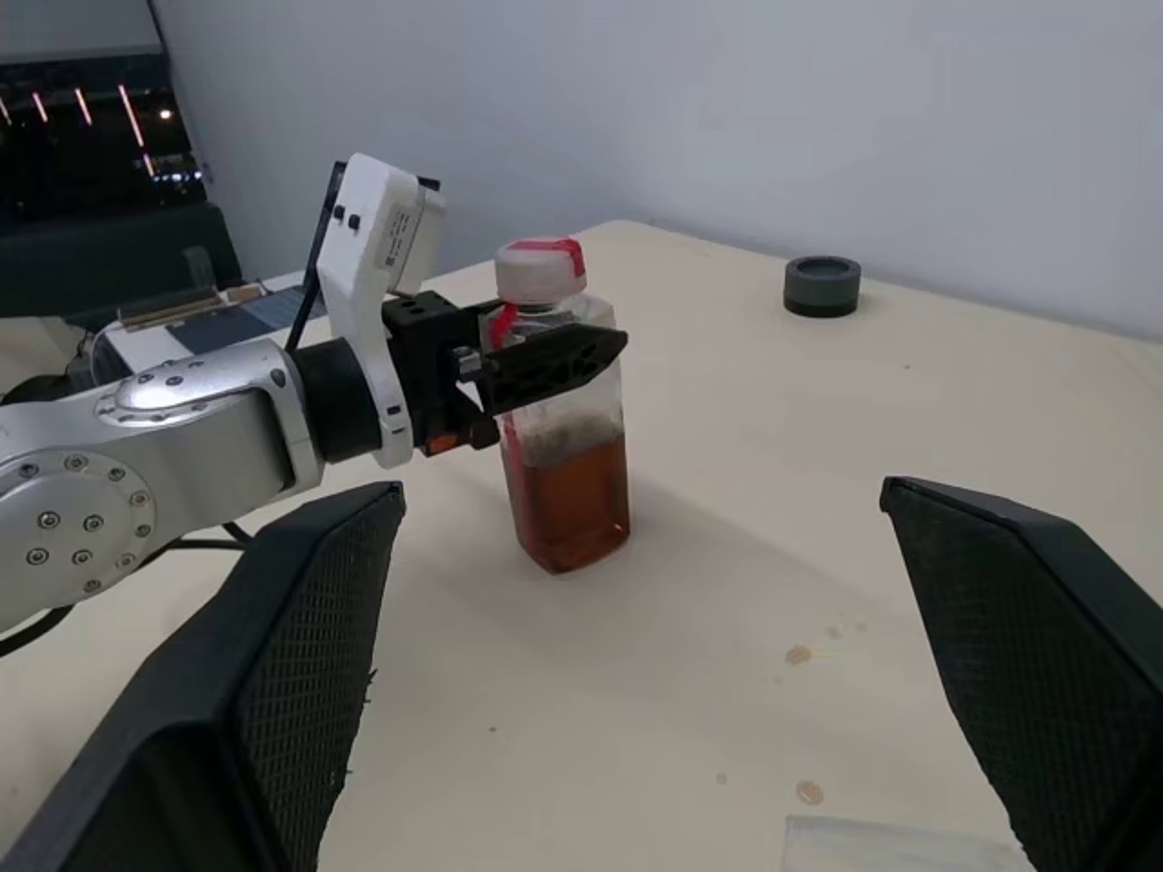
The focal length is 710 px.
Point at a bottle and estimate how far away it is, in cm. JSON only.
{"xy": [564, 444], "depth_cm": 32.0}
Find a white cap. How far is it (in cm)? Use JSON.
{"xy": [542, 267], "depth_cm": 28.3}
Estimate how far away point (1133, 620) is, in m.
0.063
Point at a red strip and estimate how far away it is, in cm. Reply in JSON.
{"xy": [571, 246], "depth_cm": 29.0}
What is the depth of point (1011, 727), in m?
0.074
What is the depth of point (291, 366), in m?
0.259
